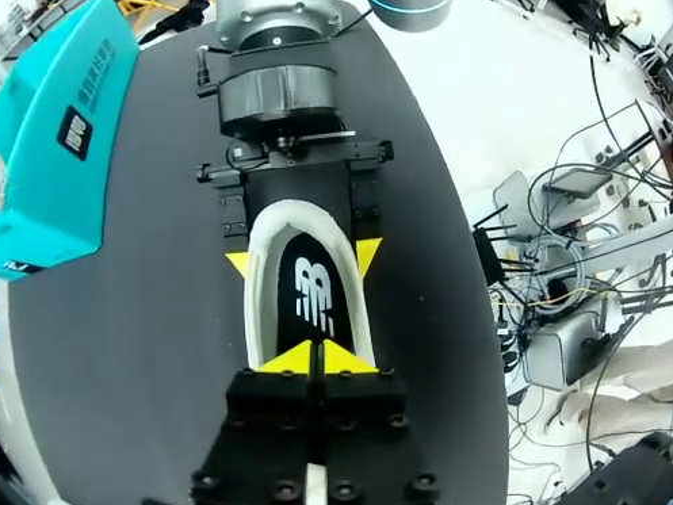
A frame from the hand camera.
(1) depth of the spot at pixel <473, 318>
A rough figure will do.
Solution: The depth is 25 centimeters.
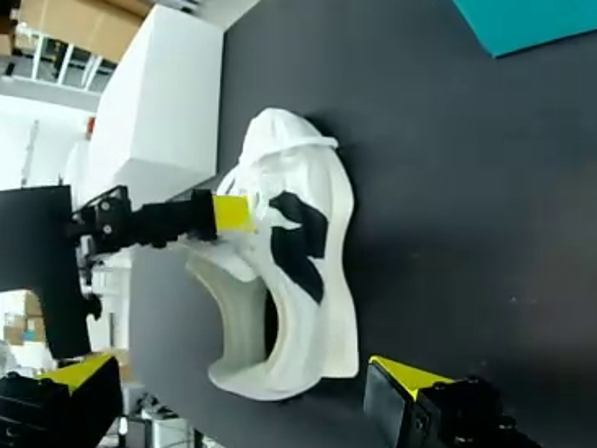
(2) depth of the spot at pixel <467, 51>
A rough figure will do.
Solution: The depth is 25 centimeters.
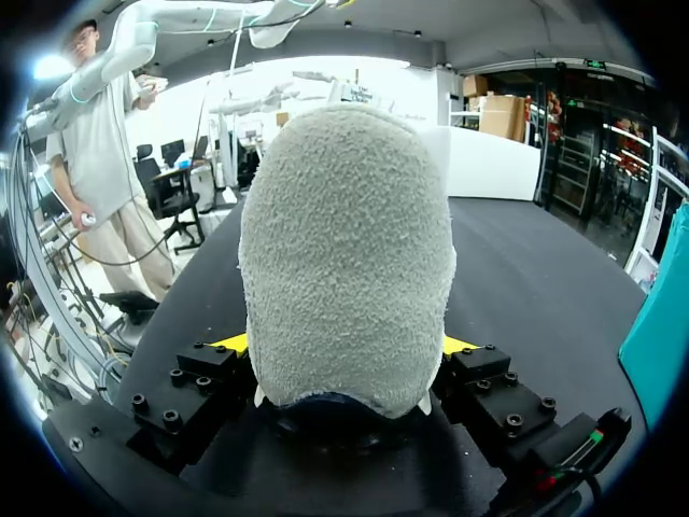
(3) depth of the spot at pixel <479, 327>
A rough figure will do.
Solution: The depth is 14 centimeters.
